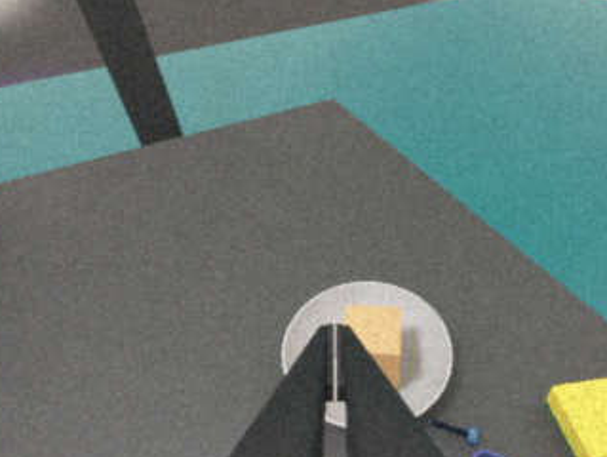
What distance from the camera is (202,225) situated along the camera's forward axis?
0.72 m

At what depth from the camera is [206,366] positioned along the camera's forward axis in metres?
0.50

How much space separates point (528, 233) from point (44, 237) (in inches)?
62.65

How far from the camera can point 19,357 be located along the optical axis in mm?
554

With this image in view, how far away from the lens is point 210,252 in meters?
0.67

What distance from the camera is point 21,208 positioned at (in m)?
0.85

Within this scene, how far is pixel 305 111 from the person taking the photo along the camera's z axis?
1.05m

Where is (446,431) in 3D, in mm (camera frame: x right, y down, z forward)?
(149, 211, 396)

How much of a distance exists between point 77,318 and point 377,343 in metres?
0.44

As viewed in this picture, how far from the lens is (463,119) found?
7.769 ft

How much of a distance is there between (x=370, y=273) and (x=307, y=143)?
432 millimetres

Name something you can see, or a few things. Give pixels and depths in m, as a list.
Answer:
- bowl [417,341]: 0.468 m
- bolt [467,435]: 0.379 m
- box [379,336]: 0.402 m

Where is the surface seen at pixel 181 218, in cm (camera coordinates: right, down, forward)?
(-22.0, -1.9, 75.1)

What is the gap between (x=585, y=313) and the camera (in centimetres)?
47.7
